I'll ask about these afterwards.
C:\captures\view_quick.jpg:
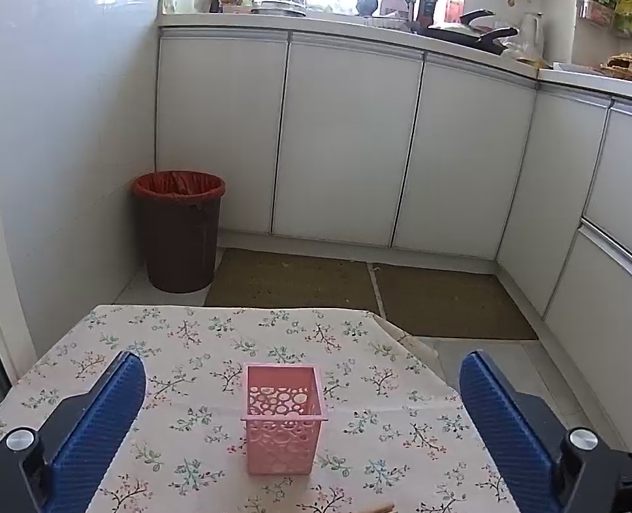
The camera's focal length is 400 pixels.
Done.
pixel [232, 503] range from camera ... 339 mm.
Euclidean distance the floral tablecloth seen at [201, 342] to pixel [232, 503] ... 253 mm.
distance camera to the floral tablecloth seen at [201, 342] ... 546 mm.
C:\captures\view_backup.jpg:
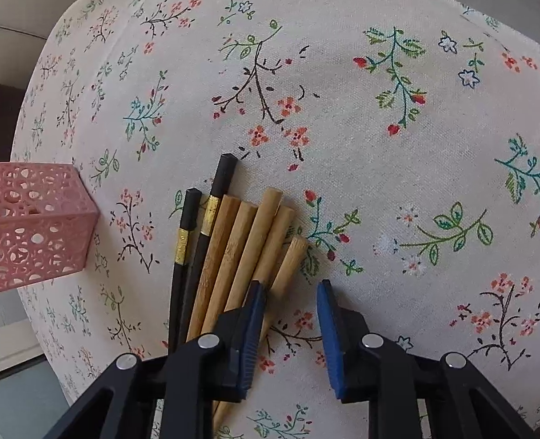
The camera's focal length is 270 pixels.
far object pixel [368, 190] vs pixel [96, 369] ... Pixel [96, 369].
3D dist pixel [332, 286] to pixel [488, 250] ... 74 mm.
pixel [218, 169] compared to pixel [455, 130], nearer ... Pixel [455, 130].
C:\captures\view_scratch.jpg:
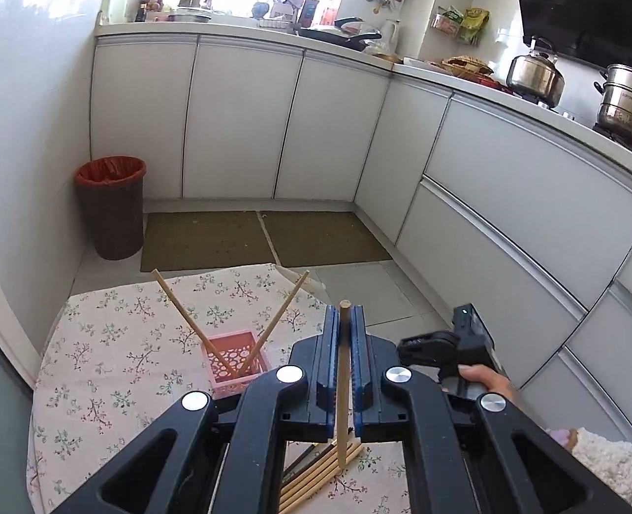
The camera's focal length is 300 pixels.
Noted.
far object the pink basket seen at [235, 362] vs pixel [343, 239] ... Pixel [343, 239].
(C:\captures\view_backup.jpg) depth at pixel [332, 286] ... 119 mm.
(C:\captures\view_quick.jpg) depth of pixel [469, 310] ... 1204 mm.
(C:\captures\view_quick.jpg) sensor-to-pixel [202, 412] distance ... 441 mm.
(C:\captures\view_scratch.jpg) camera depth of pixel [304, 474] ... 323 mm.
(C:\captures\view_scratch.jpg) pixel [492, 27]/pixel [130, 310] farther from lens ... Pixel [492, 27].
